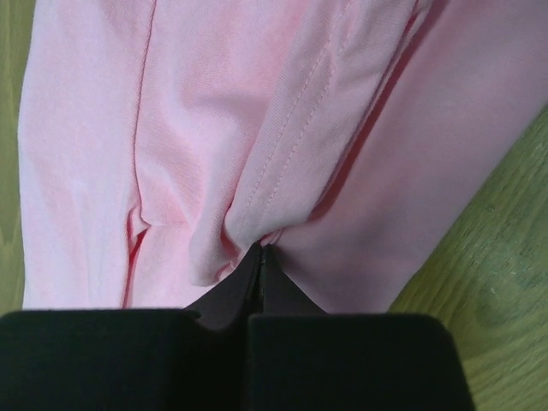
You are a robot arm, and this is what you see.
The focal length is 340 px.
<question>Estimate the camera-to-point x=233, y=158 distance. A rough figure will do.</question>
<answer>approx. 12 cm</answer>
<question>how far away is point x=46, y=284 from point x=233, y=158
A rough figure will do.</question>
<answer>approx. 18 cm</answer>
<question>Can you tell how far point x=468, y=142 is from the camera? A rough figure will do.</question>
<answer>approx. 11 cm</answer>
